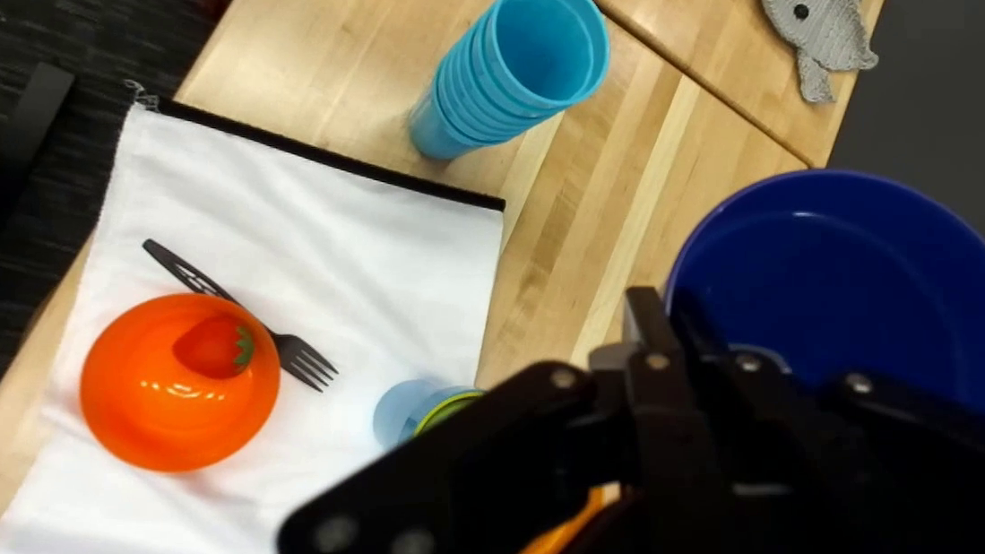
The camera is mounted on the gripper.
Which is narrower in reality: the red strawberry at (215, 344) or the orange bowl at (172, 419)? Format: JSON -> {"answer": "red strawberry"}
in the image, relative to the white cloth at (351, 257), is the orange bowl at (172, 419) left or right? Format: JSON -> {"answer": "left"}
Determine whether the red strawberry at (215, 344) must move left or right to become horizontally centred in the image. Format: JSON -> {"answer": "right"}
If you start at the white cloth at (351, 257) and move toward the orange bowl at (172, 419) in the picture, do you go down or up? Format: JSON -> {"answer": "down"}
